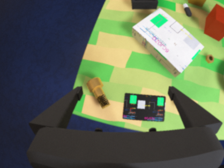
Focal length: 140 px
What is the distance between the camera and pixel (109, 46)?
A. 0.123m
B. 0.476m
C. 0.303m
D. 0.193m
C. 0.303m
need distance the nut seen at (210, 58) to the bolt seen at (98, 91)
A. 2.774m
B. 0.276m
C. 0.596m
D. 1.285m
B. 0.276m
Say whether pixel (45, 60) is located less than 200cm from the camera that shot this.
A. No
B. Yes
B. Yes
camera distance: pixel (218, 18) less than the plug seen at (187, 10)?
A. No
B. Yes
B. Yes
